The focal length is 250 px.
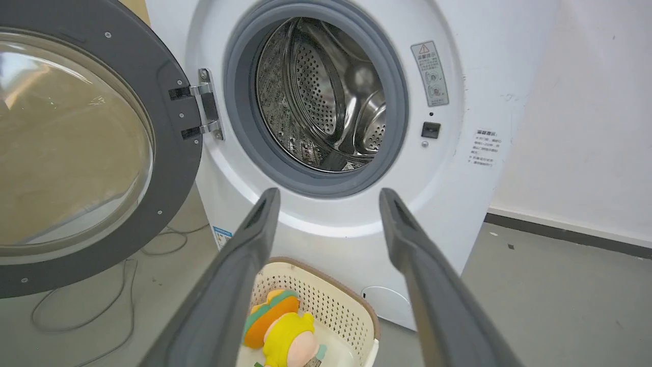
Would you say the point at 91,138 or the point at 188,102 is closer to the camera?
the point at 91,138

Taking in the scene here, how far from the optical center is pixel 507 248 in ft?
2.627

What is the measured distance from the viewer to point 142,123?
0.404 m

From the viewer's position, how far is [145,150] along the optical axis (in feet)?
1.379

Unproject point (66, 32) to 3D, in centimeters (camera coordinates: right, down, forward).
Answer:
(-33.8, -19.5, 30.3)

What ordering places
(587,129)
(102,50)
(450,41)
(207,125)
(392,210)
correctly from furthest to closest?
(587,129), (207,125), (102,50), (450,41), (392,210)

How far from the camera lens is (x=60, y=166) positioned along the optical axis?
0.339 meters

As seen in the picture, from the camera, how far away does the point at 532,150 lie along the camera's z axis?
728mm

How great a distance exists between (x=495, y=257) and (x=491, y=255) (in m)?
0.013

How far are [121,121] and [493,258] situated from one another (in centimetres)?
99.3

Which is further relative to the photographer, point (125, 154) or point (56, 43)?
point (125, 154)

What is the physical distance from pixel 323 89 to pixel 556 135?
2.244 feet

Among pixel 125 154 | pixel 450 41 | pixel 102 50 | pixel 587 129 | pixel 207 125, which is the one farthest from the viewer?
pixel 587 129

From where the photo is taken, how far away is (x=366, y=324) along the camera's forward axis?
48.2cm

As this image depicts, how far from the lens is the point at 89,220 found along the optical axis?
0.391 meters

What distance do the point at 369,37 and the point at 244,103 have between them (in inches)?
10.97

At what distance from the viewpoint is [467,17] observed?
0.265 m

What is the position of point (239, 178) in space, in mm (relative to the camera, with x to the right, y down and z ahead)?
(-197, -7, 574)

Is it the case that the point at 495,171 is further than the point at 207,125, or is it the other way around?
the point at 207,125

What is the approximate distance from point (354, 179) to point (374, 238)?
119 millimetres

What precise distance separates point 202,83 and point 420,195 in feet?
1.481

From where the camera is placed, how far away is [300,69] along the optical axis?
2.399 ft

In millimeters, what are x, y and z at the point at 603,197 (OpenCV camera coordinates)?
(835, 46, 707)
